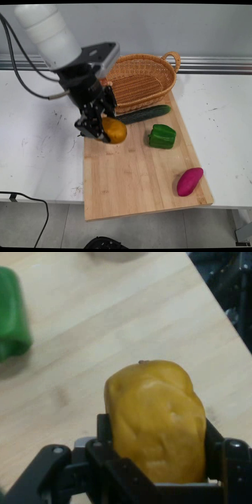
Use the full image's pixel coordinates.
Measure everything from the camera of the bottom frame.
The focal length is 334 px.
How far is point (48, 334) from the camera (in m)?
0.36
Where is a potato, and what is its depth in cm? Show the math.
Pixel: (157, 421)
Opposite edges: (111, 426), (205, 419)
Size in the image = √((205 - 111)² + (426 - 419)²) = 94 px
True size ≈ 4.3 cm
Distance from the camera = focal length × true size / size in the image = 334 × 4.3 / 94 = 15.3 cm
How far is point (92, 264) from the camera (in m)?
0.38
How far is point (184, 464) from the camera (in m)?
0.14
